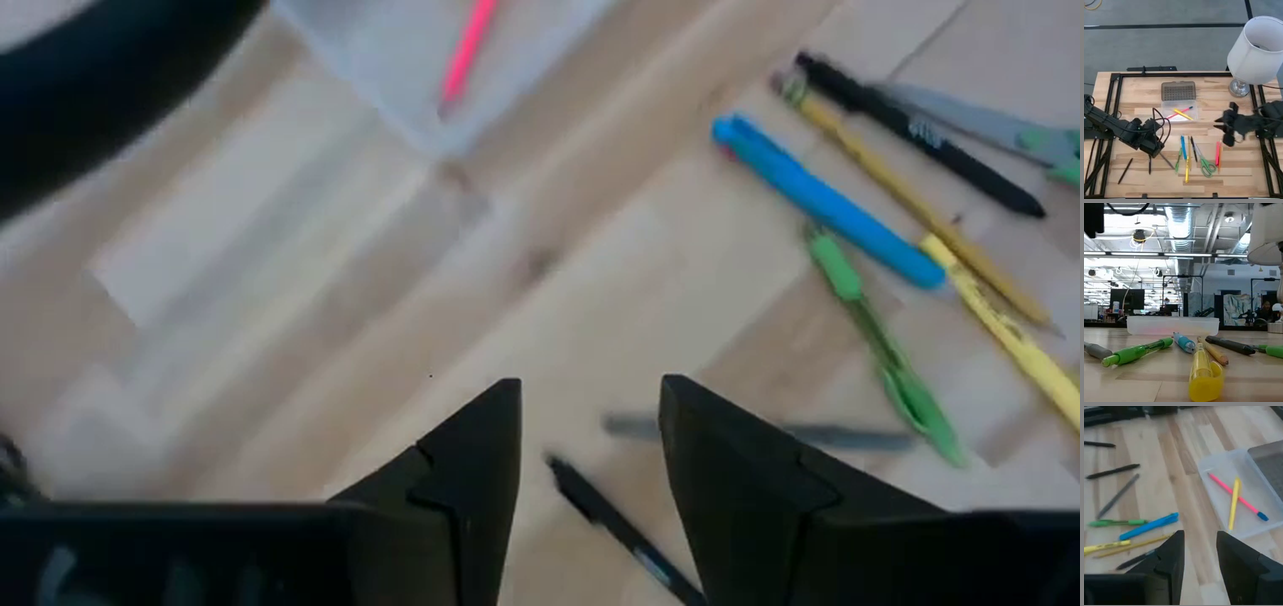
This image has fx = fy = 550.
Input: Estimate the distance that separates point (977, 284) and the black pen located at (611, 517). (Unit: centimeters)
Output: 21.5 centimeters.
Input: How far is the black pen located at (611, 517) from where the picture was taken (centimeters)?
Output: 27.6 centimeters.
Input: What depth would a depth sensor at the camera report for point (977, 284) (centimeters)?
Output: 26.7 centimeters.
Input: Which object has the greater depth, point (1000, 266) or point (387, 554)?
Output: Point (1000, 266).
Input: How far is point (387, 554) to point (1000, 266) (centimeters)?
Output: 33.6 centimeters.
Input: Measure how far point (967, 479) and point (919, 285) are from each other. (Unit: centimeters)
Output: 10.0 centimeters.
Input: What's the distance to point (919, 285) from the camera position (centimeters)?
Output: 26.9 centimeters.
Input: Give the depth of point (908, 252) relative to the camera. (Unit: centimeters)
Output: 26.5 centimeters.
